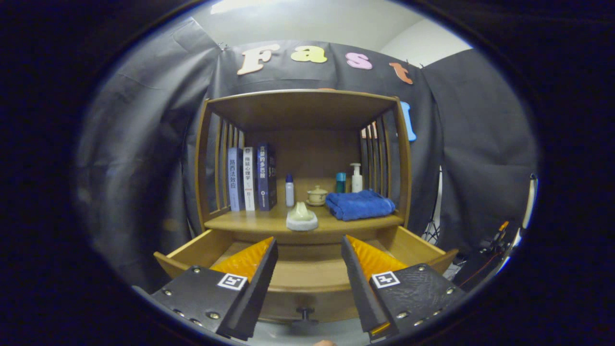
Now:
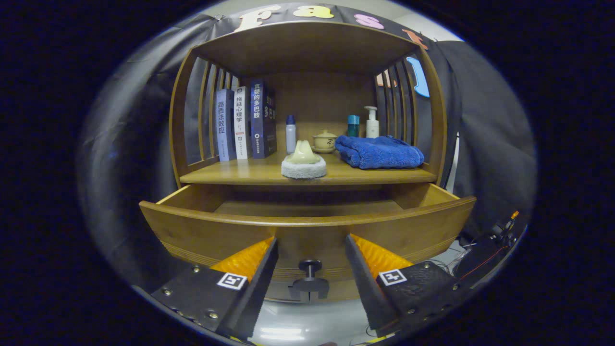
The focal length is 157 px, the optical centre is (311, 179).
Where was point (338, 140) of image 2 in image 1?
[327, 196]
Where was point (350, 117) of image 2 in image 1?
[338, 175]
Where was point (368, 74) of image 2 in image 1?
[354, 129]
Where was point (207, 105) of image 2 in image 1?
[221, 160]
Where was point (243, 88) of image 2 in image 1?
[250, 149]
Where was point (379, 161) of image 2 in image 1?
[357, 215]
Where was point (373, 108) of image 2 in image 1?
[357, 165]
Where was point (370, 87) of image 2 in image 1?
[356, 140]
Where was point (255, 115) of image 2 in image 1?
[261, 175]
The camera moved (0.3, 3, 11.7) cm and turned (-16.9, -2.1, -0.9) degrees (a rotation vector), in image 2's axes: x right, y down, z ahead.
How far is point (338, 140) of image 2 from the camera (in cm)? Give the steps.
In image 1: (327, 196)
Lens distortion: too large to triangulate
Depth: about 41.1 cm
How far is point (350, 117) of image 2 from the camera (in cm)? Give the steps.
In image 1: (338, 175)
Lens distortion: too large to triangulate
Depth: about 45.5 cm
